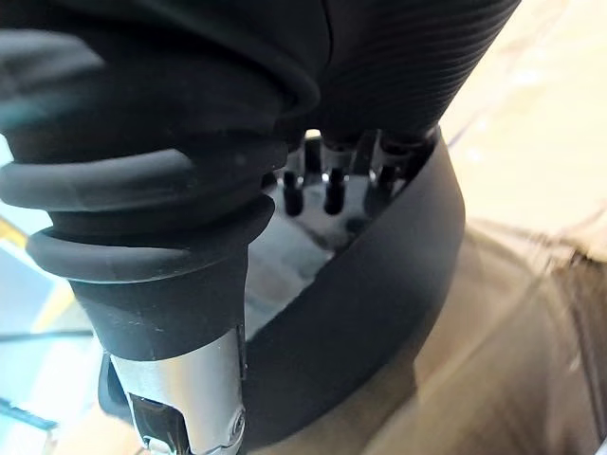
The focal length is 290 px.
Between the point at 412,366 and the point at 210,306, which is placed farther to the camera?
the point at 412,366

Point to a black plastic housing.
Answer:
[378, 285]

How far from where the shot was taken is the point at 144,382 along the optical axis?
0.240 ft

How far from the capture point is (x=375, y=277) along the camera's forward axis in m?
0.114

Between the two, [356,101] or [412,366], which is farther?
[412,366]

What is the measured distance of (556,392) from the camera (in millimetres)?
114

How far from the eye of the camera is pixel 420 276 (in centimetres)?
12.4

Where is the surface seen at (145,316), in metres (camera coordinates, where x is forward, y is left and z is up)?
(0.065, 0.034, -0.017)

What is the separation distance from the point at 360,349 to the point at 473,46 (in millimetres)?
98

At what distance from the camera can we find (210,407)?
8.4 centimetres

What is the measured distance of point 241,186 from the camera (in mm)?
63

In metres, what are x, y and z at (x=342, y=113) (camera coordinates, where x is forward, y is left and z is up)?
(0.088, -0.014, 0.038)

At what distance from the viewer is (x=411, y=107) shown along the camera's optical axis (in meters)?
0.081

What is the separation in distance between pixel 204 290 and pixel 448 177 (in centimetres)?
10.3

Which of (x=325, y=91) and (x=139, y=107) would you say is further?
(x=325, y=91)

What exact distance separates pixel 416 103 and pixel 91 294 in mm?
93

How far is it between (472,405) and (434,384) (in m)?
0.018

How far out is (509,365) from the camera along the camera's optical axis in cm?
12.0
